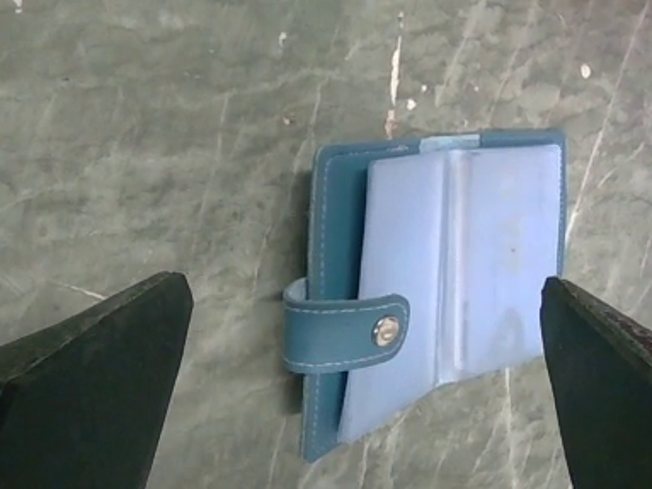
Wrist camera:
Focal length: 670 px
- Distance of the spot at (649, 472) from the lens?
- 9.4 cm
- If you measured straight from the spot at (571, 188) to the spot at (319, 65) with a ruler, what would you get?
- 15.3 cm
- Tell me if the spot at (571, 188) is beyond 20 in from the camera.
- No
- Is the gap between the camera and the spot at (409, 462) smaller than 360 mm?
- Yes
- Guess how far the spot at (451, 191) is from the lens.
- 25.2 cm
